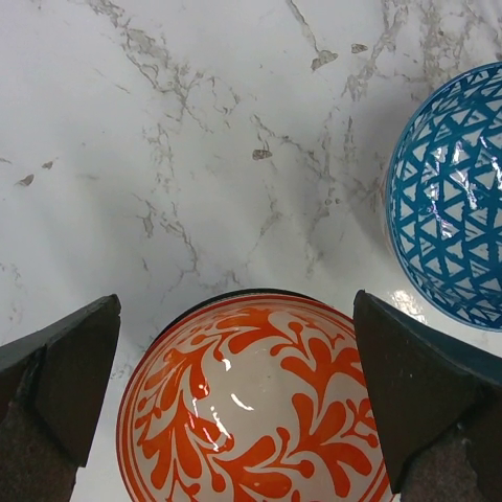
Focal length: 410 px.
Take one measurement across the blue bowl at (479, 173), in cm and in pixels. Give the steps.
True size ≈ 11.1 cm
Opposite edges: (477, 68), (477, 326)
Size in the image = 326 - 68 = 258 px
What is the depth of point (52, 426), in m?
0.097
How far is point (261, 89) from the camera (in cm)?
22.2
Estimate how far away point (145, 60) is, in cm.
21.7
